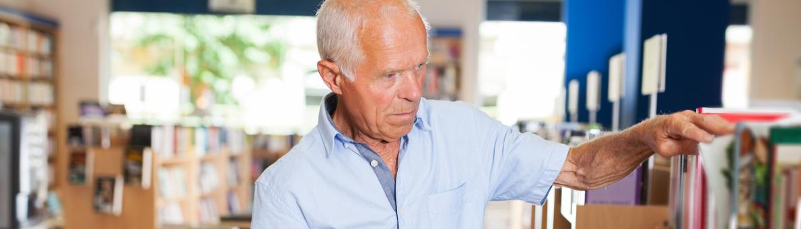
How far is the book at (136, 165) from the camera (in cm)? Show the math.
Edges: (138, 146), (138, 186)
Physical size ≈ 27.3 cm
Apparent size = 186 - 146 = 40 px
Focal length ≈ 680 px
Distance from the camera = focal length * physical size / apparent size = 680 * 27.3 / 40 = 464.1 cm
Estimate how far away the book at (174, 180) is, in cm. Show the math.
Edges: (172, 166), (172, 198)
Physical size ≈ 24.9 cm
Apparent size = 198 - 166 = 32 px
Distance from the camera = focal length * physical size / apparent size = 680 * 24.9 / 32 = 529.1 cm
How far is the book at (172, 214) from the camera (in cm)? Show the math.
Edges: (158, 215), (183, 215)
Physical size ≈ 20.6 cm
Apparent size = 183 - 158 = 25 px
Distance from the camera = focal length * physical size / apparent size = 680 * 20.6 / 25 = 560.3 cm
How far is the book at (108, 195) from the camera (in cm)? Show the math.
Edges: (108, 176), (108, 214)
Physical size ≈ 26.4 cm
Apparent size = 214 - 176 = 38 px
Distance from the camera = focal length * physical size / apparent size = 680 * 26.4 / 38 = 472.4 cm
